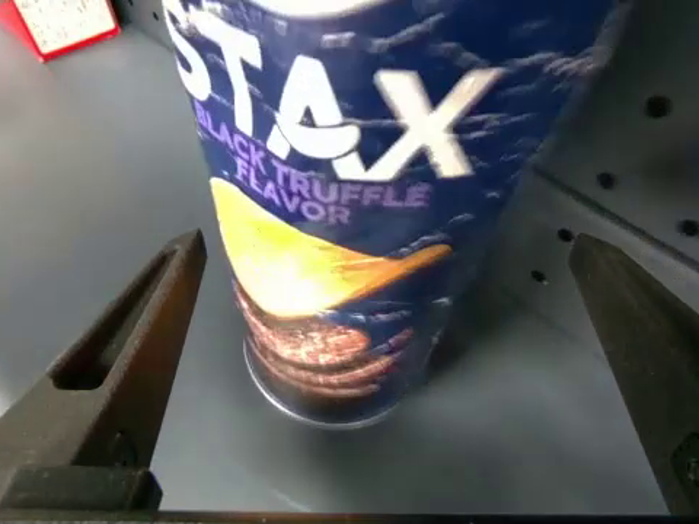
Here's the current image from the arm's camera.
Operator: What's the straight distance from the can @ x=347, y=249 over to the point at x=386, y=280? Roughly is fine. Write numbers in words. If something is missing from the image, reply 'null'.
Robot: twelve millimetres
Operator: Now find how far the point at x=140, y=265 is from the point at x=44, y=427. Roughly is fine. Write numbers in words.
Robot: one hundred forty-two millimetres
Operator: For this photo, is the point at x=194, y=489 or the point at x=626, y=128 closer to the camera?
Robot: the point at x=626, y=128
